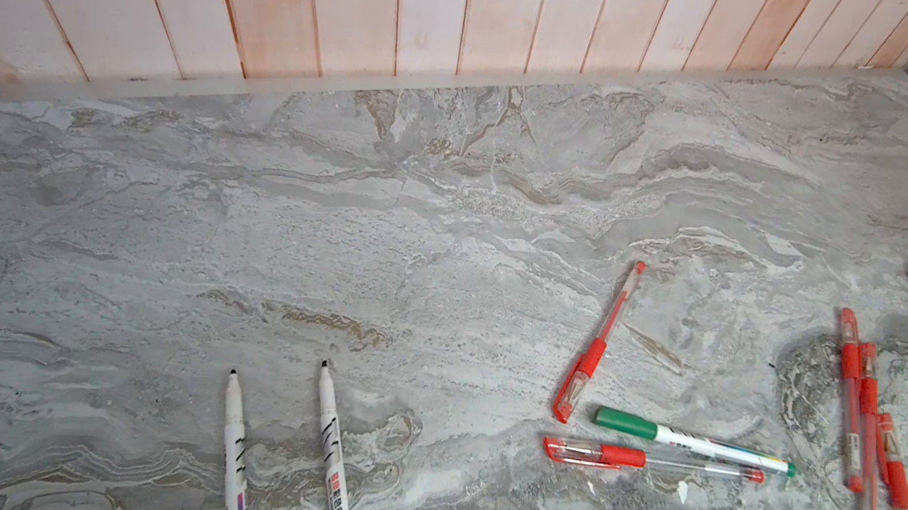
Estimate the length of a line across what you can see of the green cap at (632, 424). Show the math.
True size ≈ 4.4 cm
Opposite edges: (593, 413), (656, 432)
Size in the image = √((656 - 593)² + (432 - 413)²) = 66 px
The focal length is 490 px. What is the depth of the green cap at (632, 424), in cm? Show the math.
Depth = focal length · true size / size in the image = 490 · 4.4 / 66 = 32.7 cm
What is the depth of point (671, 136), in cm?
49.7
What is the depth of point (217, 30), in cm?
41.0
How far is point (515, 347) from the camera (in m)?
0.34
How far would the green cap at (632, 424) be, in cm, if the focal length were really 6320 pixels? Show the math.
Depth = focal length · true size / size in the image = 6320 · 4.4 / 66 = 421.3 cm
